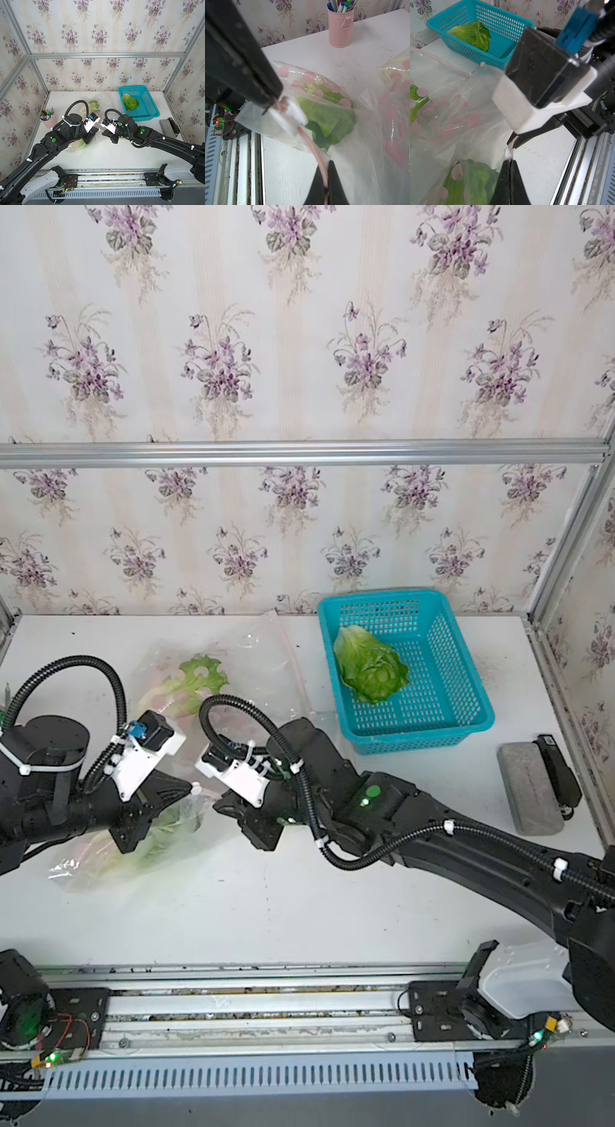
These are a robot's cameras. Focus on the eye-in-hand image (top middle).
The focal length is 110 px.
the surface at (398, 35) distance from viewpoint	16 in
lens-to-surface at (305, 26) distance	22 in
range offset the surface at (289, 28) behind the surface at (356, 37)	4 in
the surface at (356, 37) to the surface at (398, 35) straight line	7 in
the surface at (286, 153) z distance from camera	12 in
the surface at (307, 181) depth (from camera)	10 in
